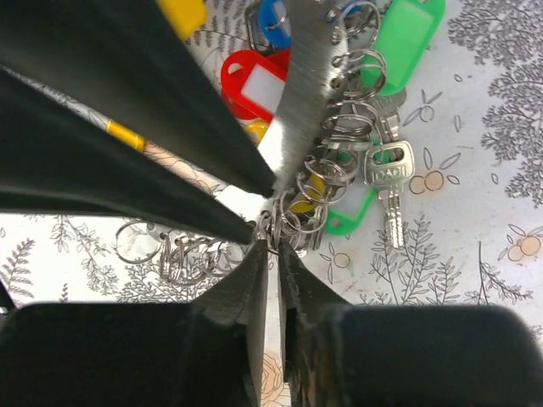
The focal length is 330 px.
Could you figure out which of point (40, 289) and point (310, 37) is farther away?
Answer: Point (40, 289)
Could you figure out which of point (312, 37) and point (288, 195) is farther away?
Answer: Point (288, 195)
Could you figure out which of point (365, 70) and point (27, 217) is farther away?
Answer: Point (27, 217)
